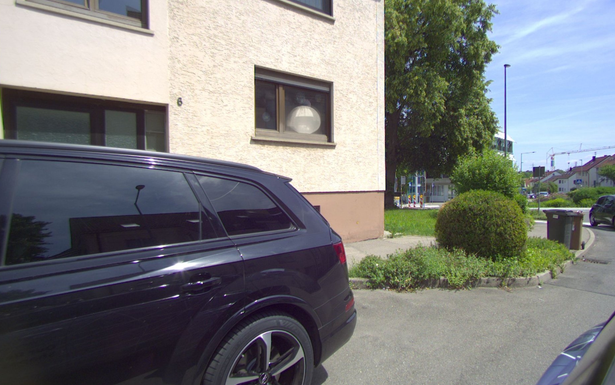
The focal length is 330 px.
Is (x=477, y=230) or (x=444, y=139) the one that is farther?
(x=444, y=139)

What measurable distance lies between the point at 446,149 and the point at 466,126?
1786mm

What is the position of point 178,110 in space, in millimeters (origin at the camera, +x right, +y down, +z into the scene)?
(-2171, -1324, 5551)

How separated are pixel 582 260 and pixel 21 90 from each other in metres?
10.4

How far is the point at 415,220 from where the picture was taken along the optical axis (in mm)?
11866

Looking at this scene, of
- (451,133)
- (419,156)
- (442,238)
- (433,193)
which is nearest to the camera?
(442,238)

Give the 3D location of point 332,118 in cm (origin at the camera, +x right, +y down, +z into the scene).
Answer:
(59, -163, 752)

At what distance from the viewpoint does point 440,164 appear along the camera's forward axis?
20.1 m

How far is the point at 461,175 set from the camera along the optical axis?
13139 mm

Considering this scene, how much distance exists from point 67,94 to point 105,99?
0.47 meters

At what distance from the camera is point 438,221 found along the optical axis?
21.4 feet

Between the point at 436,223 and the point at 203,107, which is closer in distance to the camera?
the point at 203,107

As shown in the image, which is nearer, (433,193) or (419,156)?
(419,156)

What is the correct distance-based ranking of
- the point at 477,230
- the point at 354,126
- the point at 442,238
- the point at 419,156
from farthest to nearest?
1. the point at 419,156
2. the point at 354,126
3. the point at 442,238
4. the point at 477,230

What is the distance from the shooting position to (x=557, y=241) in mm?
7414

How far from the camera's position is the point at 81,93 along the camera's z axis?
4.75 metres

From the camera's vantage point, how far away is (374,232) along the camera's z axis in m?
8.26

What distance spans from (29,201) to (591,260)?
9.27m

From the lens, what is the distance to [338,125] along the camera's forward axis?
758cm

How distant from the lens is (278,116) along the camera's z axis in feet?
22.4

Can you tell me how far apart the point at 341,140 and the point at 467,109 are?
1198cm

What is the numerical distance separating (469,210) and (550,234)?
3605mm

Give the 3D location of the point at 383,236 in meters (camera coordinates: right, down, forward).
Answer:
(1.94, 1.08, 8.43)
